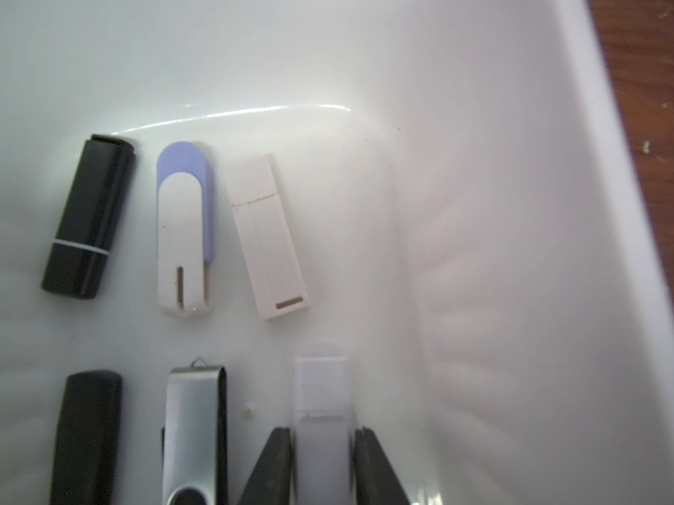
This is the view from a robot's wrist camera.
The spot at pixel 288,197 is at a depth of 11.1 centimeters.
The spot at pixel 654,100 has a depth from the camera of 13.5 centimeters.
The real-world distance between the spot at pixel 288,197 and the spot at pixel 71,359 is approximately 9.6 centimeters.
